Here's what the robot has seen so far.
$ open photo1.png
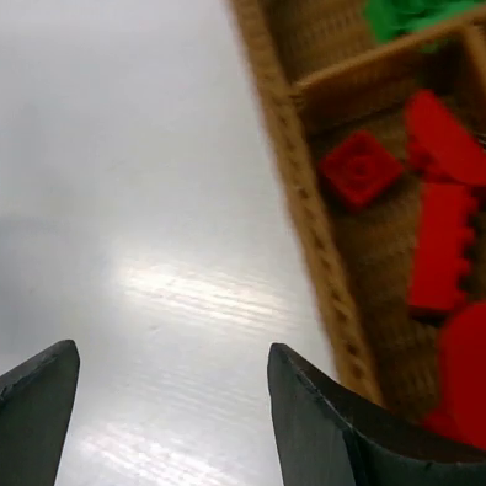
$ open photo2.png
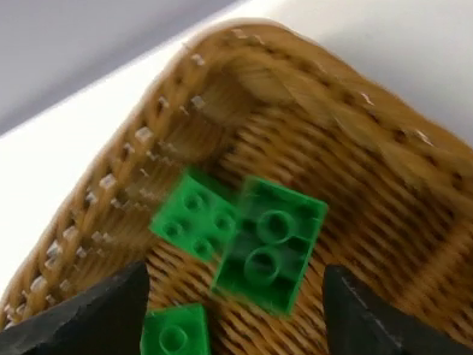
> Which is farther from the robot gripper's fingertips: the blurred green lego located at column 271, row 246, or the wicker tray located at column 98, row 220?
wicker tray
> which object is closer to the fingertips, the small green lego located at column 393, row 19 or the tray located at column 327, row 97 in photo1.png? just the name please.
tray
